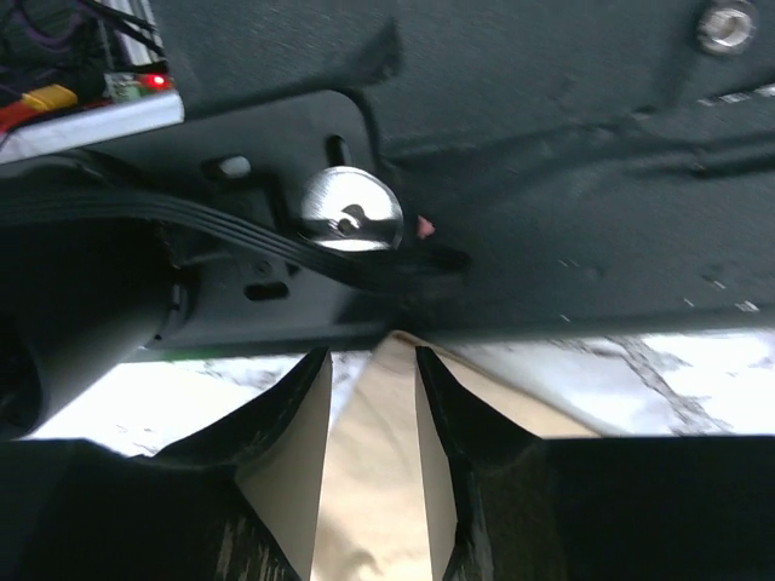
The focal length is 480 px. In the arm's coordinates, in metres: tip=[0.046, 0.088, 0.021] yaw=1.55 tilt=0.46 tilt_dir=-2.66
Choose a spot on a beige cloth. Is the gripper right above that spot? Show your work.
Beige cloth: at (372, 531)
Spot straight below the gripper: (382, 332)
Gap right in the picture: about -0.006 m
Gap up in the picture: about -0.100 m
Picture right, in the arm's axes = (cos(yaw), sin(yaw)) = (cos(1.55), sin(1.55)) = (0.021, 1.000)
Picture up, in the arm's axes = (-sin(yaw), cos(yaw)) = (-1.000, 0.021)
Move = gap right * picture right + gap up * picture up = -0.006 * (0.021, 1.000) + (-0.100) * (-1.000, 0.021) = (0.100, -0.008) m
New position = tip + move = (0.046, 0.088) + (0.100, -0.008) = (0.146, 0.080) m
Distance to move = sqrt(0.100^2 + (-0.008)^2) = 0.100 m
Lined up (within 0.02 m)? 0.100 >= 0.02, so no
